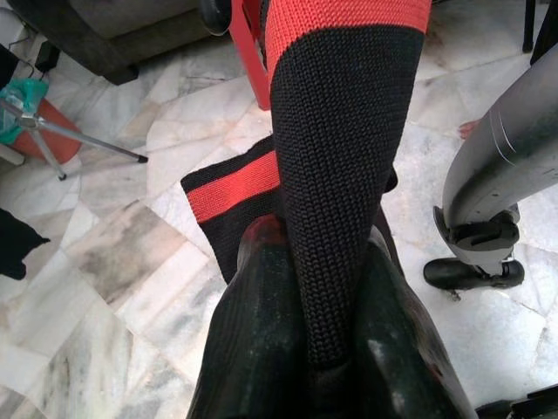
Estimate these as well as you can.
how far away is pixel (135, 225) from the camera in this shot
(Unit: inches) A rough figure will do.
around 44 in
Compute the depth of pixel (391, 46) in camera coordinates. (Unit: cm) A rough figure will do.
around 6 cm
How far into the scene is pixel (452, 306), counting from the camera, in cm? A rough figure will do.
around 74 cm
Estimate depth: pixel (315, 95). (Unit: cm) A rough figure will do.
around 6 cm
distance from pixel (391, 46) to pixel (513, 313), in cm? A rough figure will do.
around 81 cm
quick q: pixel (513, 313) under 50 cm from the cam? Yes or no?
no
